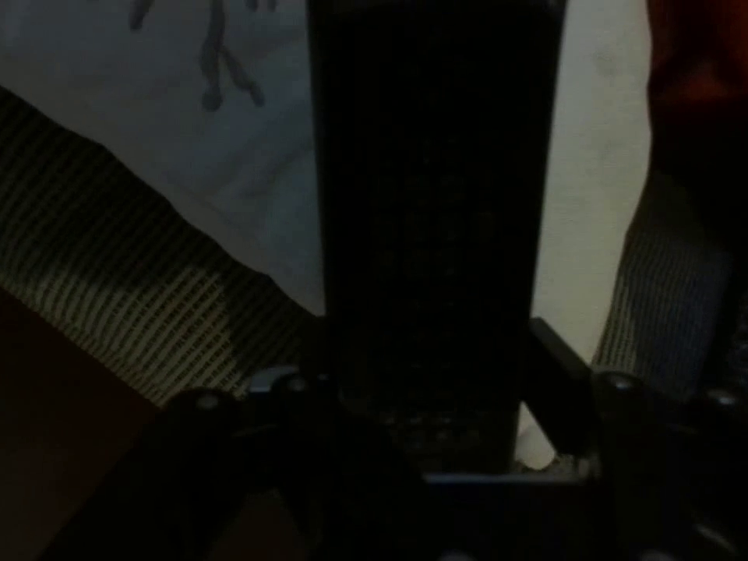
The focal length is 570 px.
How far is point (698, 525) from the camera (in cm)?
7.5
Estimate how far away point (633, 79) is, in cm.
22.8
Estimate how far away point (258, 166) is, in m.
0.170
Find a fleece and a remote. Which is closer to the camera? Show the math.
Fleece: at (729, 47), depth ≈ 38.6 cm
Remote: at (435, 195), depth ≈ 12.3 cm
Compare the depths: 12.3 < 38.6
Closer: remote
